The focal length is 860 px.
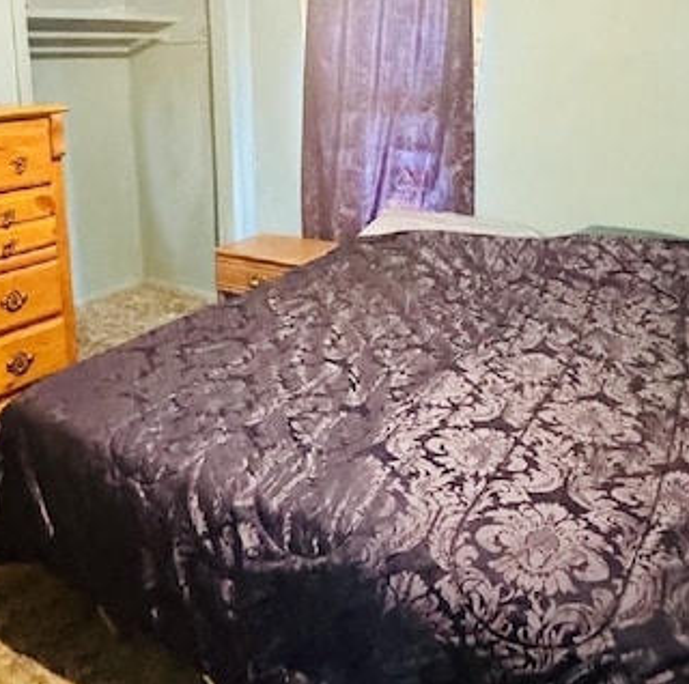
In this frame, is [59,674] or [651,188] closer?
[59,674]

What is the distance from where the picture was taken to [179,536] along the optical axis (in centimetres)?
158

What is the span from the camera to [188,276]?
4.84 meters

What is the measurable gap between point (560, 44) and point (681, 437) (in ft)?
6.87

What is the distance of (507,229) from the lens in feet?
10.7

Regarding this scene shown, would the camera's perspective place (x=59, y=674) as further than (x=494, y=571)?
Yes

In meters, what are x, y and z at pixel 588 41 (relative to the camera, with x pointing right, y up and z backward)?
(0.87, 1.07, -3.26)

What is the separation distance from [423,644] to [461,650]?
2.5 inches

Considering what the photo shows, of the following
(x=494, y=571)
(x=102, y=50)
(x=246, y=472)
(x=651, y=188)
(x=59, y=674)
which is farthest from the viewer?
(x=102, y=50)

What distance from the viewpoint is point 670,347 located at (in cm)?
218

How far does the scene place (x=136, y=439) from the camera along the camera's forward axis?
172cm

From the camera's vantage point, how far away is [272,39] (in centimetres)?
408

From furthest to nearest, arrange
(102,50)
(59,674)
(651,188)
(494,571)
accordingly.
(102,50)
(651,188)
(59,674)
(494,571)

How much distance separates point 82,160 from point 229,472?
11.5 feet

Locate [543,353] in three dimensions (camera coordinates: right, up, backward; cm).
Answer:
(48, -3, -213)

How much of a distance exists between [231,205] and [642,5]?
2048 millimetres

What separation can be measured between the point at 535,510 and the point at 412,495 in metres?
0.20

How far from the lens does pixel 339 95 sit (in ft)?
12.6

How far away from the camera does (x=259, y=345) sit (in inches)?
85.4

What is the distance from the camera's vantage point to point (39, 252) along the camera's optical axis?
278cm

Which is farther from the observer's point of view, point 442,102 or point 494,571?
point 442,102

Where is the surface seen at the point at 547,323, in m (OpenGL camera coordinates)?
(0.55, 0.04, -2.38)

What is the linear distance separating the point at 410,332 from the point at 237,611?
102 cm
